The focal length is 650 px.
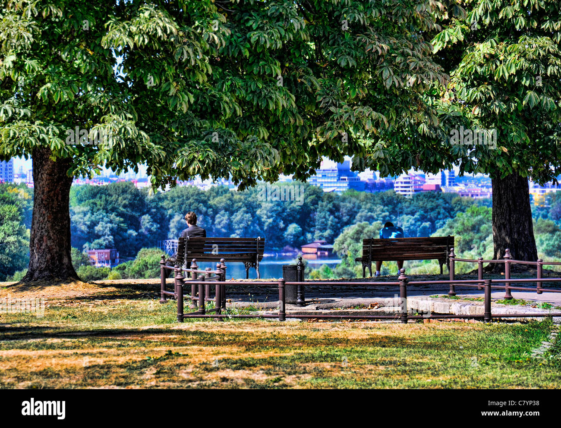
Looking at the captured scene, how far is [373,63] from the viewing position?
15055mm

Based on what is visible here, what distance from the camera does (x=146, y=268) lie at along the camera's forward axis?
64.5 m

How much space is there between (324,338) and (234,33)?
24.0 feet

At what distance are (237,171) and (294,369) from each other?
7.01 meters

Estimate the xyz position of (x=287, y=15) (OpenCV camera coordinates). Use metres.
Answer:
(0.14, -4.05, 13.33)

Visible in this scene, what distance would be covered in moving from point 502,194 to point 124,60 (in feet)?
39.0

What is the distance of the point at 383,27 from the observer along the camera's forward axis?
52.2 feet

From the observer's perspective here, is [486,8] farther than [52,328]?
Yes

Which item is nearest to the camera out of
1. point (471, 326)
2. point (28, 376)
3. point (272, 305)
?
point (28, 376)

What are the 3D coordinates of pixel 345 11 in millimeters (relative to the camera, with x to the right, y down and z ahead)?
(1441, -4517, 14570)

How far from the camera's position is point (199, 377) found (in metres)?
6.64

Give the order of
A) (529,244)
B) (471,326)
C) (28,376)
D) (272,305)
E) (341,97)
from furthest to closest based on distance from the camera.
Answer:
1. (529,244)
2. (341,97)
3. (272,305)
4. (471,326)
5. (28,376)

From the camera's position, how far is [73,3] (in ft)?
42.7

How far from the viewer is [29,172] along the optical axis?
204 ft

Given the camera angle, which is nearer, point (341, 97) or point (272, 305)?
point (272, 305)

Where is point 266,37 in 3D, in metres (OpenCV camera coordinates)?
(-0.27, -3.49, 12.90)

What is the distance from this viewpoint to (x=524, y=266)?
62.4 feet

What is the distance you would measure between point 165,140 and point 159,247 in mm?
62582

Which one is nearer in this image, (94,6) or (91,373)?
(91,373)

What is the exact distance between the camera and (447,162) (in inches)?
717

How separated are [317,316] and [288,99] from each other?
5458 millimetres

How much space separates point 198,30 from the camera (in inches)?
505

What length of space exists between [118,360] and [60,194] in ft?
33.2
